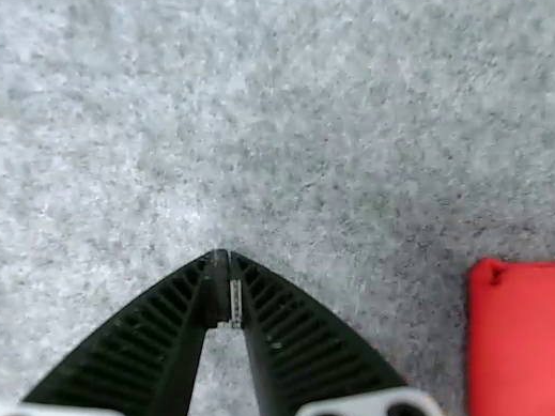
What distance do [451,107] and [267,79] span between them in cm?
4.4

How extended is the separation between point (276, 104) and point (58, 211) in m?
0.060

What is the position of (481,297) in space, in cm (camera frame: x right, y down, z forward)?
(5.4, 2.4, 13.4)

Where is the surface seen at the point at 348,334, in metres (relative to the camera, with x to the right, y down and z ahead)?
(0.013, 0.024, 0.095)

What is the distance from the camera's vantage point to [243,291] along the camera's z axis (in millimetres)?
112

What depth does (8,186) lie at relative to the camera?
11.5 centimetres

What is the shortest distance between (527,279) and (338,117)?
0.218ft

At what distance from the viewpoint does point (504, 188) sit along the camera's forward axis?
0.126m

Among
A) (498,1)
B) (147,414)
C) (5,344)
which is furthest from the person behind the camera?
(5,344)

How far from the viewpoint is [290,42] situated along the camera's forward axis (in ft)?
0.358

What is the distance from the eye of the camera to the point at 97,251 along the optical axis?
0.123 m

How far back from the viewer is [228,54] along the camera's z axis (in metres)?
0.109

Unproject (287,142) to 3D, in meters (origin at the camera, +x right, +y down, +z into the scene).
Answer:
(0.002, -0.016, 0.117)

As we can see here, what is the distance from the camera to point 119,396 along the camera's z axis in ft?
0.257

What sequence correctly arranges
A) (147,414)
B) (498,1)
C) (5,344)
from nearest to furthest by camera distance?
1. (147,414)
2. (498,1)
3. (5,344)

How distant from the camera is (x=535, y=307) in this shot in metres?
0.136

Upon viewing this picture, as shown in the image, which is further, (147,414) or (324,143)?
(324,143)

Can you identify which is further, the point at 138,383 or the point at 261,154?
the point at 261,154

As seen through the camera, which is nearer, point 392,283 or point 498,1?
point 498,1

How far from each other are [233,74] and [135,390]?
0.069 meters

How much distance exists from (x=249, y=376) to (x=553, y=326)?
0.084 m

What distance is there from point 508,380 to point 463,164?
0.213ft

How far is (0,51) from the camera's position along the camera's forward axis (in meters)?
0.104
